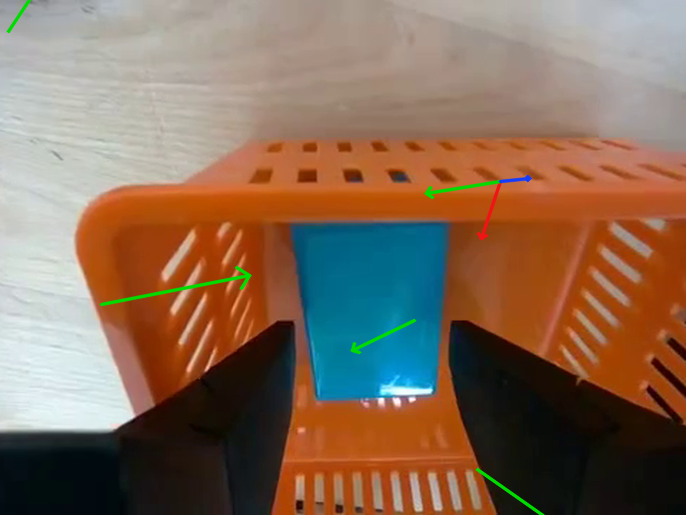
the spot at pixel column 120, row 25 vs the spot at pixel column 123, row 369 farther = The spot at pixel column 120, row 25
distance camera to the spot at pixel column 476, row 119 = 4.1 inches
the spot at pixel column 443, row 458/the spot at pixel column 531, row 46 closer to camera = The spot at pixel column 531, row 46
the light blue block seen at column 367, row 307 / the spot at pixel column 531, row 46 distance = 2.5 inches
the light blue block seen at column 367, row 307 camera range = 3.7 inches
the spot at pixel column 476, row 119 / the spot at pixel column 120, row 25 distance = 3.1 inches
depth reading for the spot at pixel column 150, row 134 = 4.2 inches
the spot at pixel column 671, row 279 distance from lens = 3.8 inches
